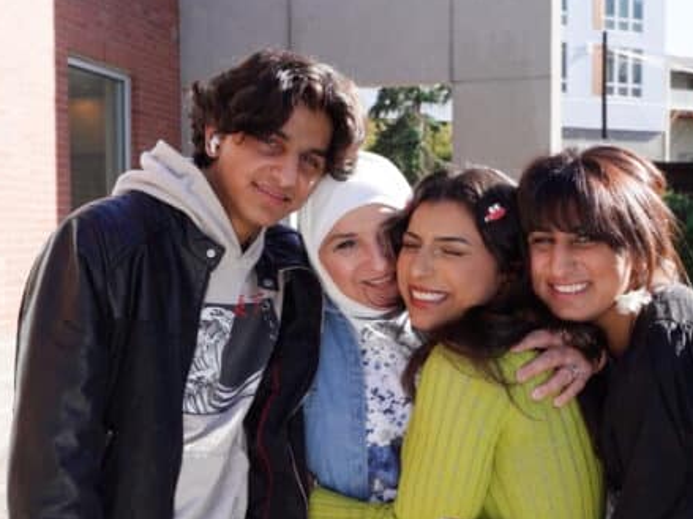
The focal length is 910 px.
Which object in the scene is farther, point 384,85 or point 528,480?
point 384,85

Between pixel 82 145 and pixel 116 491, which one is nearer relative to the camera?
pixel 116 491

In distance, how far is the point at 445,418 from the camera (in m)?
1.91

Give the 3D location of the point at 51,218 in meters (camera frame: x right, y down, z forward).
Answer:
(-2.37, -0.33, 7.40)

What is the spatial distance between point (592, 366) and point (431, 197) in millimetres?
560

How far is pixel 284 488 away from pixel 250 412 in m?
0.21

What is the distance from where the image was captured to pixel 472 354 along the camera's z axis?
195cm

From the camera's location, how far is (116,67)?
8.26m

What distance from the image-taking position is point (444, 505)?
1.91m

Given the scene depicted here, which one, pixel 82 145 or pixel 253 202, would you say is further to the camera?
pixel 82 145

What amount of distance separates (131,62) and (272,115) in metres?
6.50

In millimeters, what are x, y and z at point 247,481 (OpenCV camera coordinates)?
(-254, 569, 2319)

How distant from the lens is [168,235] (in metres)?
2.07

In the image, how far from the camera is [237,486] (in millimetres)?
2279

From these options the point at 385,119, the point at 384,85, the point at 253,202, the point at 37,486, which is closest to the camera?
the point at 37,486

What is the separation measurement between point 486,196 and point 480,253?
14 cm

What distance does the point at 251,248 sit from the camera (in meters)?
2.36

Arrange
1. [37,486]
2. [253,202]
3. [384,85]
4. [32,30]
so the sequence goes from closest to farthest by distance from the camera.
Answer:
[37,486]
[253,202]
[32,30]
[384,85]

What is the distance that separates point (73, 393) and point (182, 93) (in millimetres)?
7743

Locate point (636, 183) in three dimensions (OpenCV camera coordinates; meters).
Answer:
(0.62, -0.16, 1.91)

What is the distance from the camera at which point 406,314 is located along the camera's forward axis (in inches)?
99.5

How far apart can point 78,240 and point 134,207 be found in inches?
7.0

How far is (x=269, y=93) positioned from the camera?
2256mm
